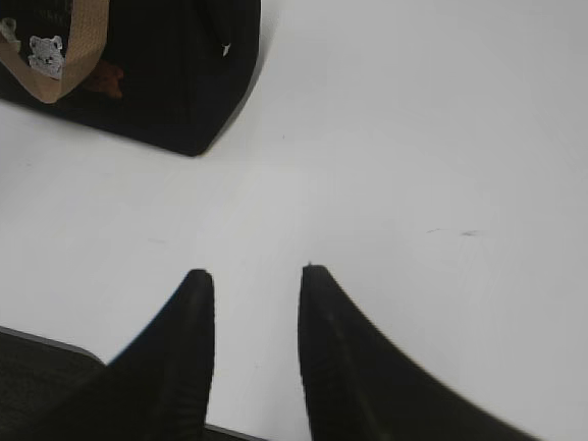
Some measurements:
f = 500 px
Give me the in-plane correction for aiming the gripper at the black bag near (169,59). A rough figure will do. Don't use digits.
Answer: left by fifty-eight millimetres, up by twenty millimetres
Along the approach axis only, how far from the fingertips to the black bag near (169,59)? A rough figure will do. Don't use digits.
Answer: two hundred sixty-five millimetres
